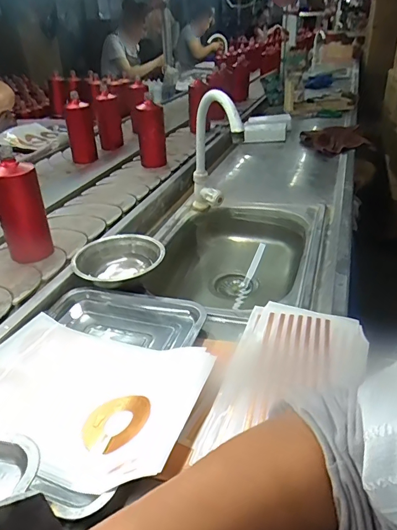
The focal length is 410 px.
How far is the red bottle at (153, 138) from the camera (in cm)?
129.8
